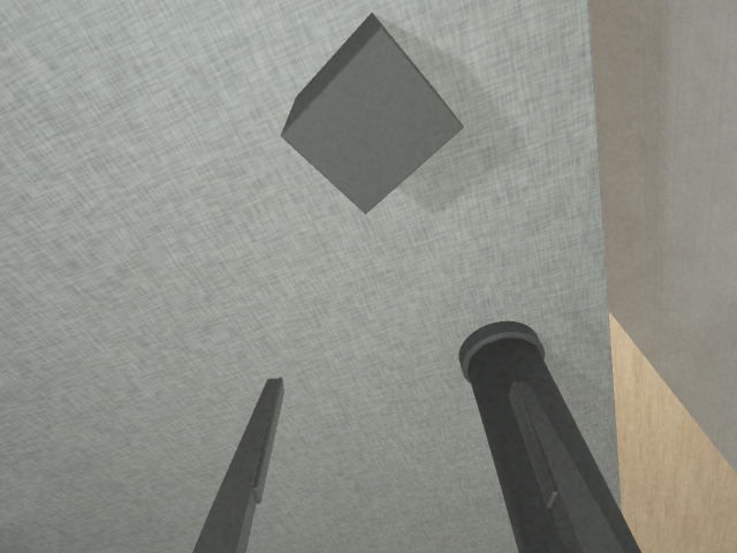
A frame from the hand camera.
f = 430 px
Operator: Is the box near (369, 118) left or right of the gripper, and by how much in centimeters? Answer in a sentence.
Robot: The off-center distance of the box near (369, 118) from the gripper centerline is 0.9 centimetres to the left.
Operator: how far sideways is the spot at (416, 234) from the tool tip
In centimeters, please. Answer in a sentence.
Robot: To line the gripper up with the spot at (416, 234), it needs to move 3.4 centimetres to the right.
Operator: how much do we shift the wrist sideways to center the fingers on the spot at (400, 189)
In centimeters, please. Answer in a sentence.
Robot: The off-center distance of the spot at (400, 189) from the gripper centerline is 1.8 centimetres to the right.
